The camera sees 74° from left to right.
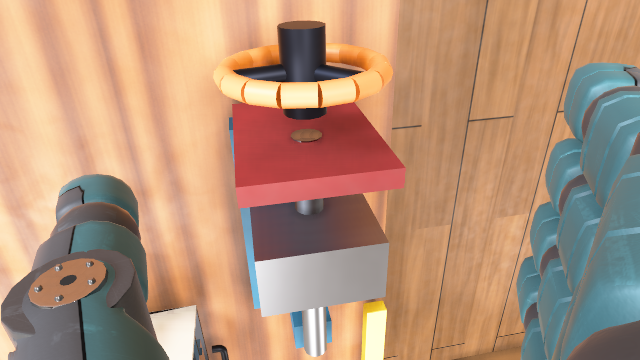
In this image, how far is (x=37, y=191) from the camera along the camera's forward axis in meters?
0.382

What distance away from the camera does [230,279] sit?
1.554ft

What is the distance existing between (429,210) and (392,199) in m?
0.158

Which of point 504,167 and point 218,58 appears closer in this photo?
point 218,58

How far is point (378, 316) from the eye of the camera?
0.523m

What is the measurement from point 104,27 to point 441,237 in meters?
1.450

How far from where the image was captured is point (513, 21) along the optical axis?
123.4cm

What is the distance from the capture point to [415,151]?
4.550 ft

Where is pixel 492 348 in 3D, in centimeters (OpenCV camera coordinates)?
(81.3, 79.4, 200.3)

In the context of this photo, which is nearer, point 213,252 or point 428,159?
point 213,252

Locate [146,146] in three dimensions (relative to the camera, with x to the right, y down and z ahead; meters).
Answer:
(-0.156, -0.030, 0.381)

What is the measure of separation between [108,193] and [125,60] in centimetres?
22.4

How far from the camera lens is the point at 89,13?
32.2cm

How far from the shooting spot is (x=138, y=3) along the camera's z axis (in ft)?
1.067

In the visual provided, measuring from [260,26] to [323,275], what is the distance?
207 mm

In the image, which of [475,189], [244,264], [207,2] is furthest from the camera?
[475,189]

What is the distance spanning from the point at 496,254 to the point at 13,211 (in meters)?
1.659

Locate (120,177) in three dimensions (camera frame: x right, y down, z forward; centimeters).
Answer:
(-18.3, -0.2, 39.1)

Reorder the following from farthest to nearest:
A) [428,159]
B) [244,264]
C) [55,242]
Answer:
[428,159] → [244,264] → [55,242]

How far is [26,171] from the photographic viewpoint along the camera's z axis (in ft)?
1.219

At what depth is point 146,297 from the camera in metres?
0.134

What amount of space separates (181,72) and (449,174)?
123.9 cm

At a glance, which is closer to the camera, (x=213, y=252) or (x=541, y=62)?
(x=213, y=252)
